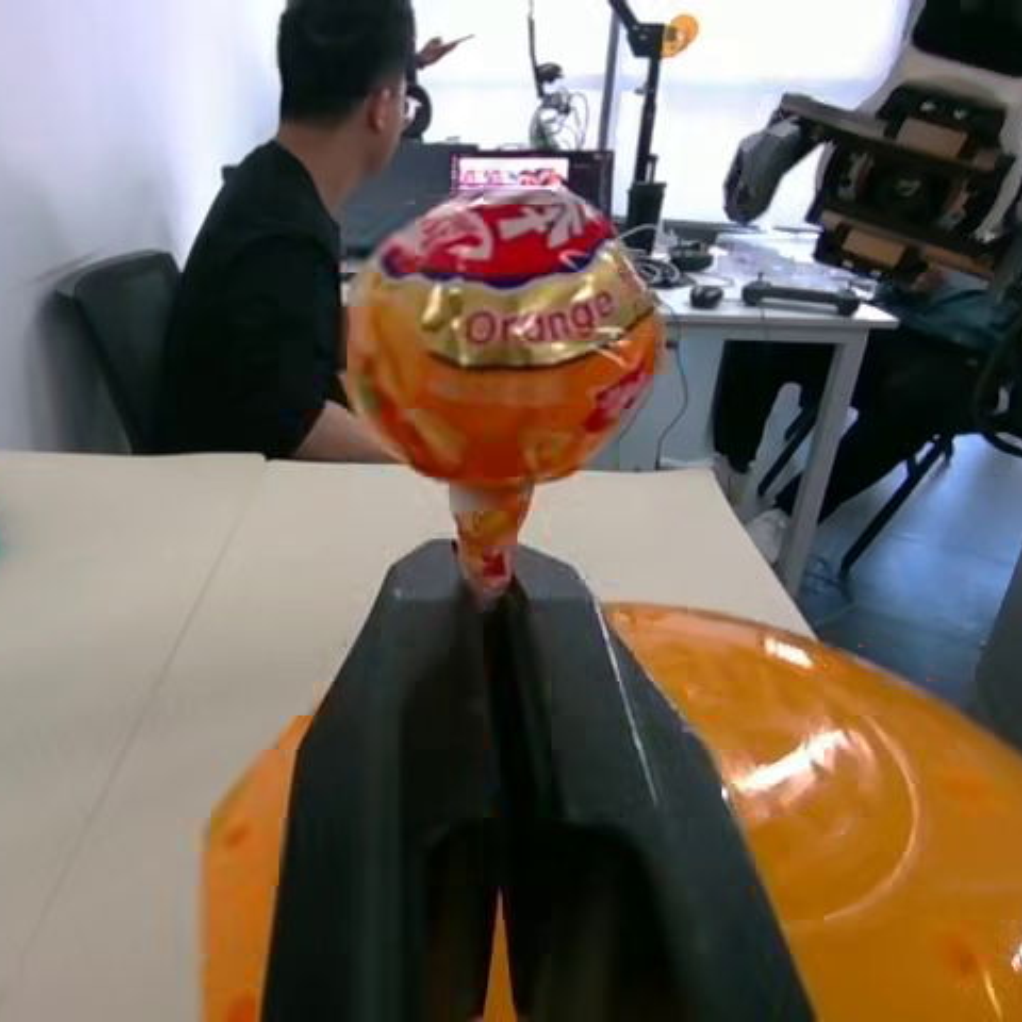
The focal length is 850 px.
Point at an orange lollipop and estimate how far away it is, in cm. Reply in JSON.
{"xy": [507, 324], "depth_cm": 7.3}
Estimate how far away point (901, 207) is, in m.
0.251
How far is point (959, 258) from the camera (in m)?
0.254
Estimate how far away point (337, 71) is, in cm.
103.9
